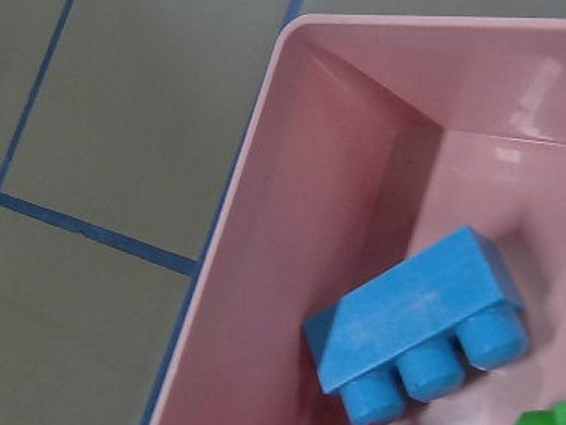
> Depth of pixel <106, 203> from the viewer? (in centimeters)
49.3 centimeters or so.
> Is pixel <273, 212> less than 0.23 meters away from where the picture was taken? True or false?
False
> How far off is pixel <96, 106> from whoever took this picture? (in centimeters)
It's 52.8 centimeters away.
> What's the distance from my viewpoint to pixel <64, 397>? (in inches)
The depth is 18.4 inches.
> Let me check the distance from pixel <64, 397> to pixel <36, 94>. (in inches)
I get 9.9 inches.
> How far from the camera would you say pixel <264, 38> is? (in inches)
17.6 inches from the camera.
